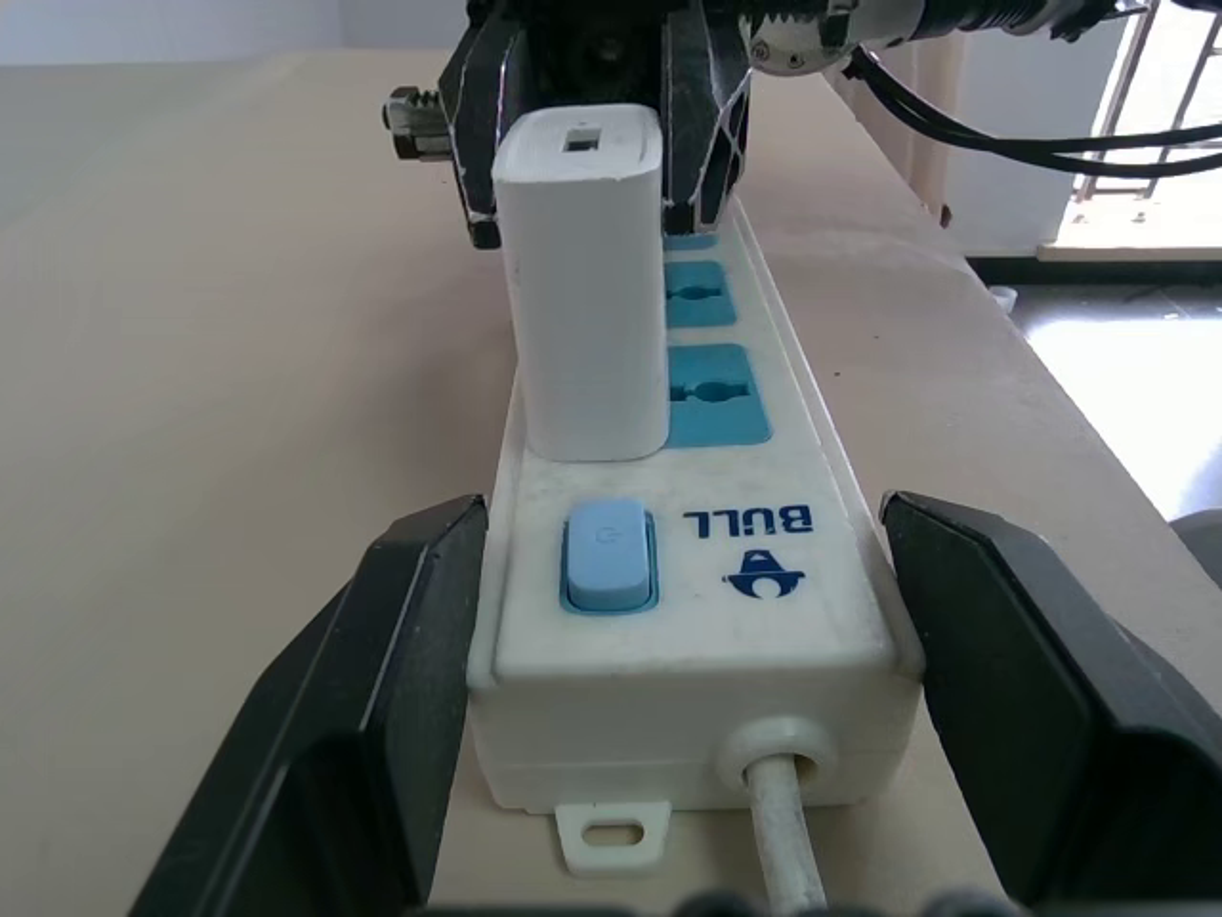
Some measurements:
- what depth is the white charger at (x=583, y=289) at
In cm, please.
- 10.0 cm
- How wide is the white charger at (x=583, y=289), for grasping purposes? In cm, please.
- 2.1 cm
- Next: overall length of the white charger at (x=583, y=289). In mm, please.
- 55 mm
